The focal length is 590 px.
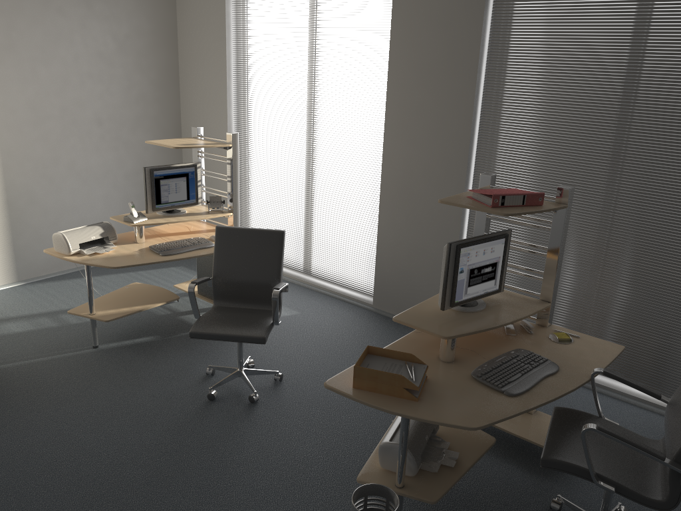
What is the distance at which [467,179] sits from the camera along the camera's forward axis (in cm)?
458

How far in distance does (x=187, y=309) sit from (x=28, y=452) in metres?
2.10

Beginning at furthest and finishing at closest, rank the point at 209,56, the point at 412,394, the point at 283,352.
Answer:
1. the point at 209,56
2. the point at 283,352
3. the point at 412,394

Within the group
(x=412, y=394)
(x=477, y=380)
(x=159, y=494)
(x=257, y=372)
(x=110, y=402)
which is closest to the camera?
(x=412, y=394)

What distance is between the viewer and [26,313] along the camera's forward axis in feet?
16.6

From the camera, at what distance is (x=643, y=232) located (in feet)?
12.8

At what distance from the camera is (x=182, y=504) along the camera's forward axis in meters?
2.99

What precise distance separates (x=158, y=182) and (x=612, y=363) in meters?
3.71

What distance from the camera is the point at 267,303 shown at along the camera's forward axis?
4.12m

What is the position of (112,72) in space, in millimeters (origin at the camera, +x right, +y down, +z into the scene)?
(-2285, -1838, 5915)

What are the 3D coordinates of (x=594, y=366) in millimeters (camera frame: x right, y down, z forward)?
(1313, 572, 3045)

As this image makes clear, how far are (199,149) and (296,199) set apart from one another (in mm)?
1100

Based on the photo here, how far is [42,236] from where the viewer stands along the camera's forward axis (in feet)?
18.9

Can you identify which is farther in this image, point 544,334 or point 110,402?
point 110,402

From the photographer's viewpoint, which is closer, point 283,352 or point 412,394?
point 412,394

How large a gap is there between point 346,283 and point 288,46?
7.51 ft

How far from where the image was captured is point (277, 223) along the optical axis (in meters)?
6.10

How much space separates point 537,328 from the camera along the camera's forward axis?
3.46 meters

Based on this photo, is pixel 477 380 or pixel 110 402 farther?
pixel 110 402

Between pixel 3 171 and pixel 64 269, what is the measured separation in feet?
3.77

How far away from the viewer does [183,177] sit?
4.90 meters

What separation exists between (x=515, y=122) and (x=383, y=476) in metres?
2.71

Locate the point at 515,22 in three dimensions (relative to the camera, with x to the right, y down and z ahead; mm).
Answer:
(1222, -1632, 4129)
